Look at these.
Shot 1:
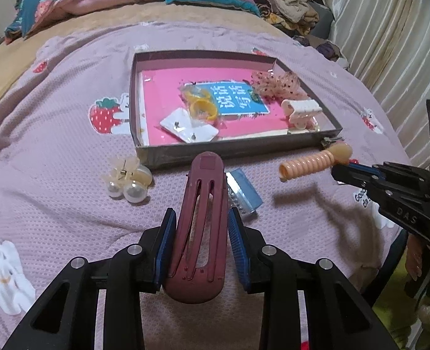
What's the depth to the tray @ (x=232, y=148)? 201 mm.
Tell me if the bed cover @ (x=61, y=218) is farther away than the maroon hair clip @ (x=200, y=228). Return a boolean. True
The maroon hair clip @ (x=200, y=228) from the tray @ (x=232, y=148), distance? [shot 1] 112 mm.
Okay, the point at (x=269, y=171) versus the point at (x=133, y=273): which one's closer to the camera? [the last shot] The point at (x=133, y=273).
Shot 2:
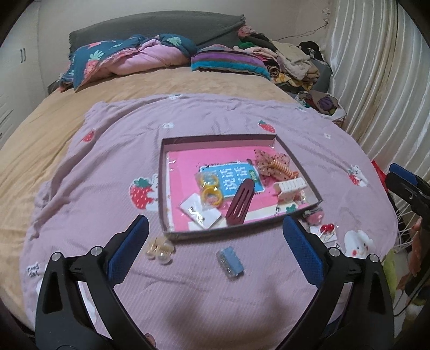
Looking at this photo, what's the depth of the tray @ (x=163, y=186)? 296 mm.
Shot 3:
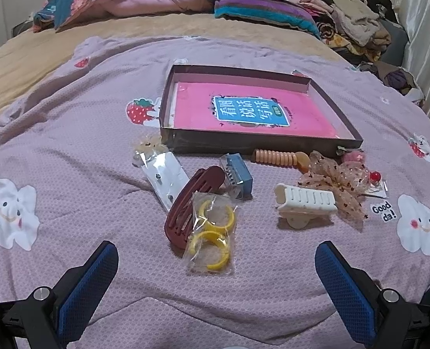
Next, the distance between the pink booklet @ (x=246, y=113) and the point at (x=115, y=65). 332 mm.
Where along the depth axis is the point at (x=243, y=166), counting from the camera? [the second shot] 368 mm.
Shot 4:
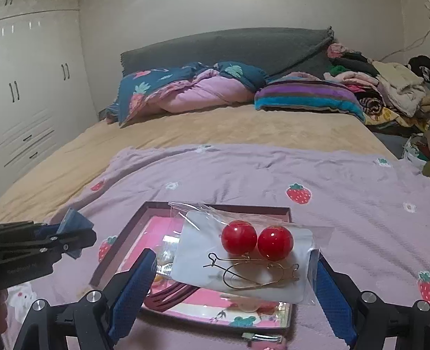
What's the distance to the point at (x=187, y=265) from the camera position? 106 mm.
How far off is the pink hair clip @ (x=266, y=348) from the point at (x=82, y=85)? 3109 mm.
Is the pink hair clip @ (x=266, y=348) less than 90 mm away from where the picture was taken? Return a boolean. False
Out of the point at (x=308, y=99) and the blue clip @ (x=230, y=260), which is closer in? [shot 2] The blue clip @ (x=230, y=260).
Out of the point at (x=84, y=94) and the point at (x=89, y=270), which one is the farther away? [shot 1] The point at (x=84, y=94).
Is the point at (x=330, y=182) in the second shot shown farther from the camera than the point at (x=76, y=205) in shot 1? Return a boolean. True
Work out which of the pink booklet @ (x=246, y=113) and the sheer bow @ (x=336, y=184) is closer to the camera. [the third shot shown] The sheer bow.
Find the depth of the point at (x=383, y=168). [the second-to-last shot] 333 mm.
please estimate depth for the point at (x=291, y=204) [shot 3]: 228 mm.
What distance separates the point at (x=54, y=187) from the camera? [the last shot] 716 mm.
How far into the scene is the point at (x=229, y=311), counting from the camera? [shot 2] 170 mm.
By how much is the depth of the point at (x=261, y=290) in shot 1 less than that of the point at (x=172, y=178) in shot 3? 195 mm.
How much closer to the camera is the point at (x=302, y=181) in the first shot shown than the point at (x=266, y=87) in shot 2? 661 mm.
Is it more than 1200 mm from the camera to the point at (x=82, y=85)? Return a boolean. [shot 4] True
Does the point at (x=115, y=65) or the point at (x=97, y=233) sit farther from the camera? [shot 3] The point at (x=115, y=65).
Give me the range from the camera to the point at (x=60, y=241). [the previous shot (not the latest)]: 202 mm.
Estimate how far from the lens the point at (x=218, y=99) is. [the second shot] 616 mm.
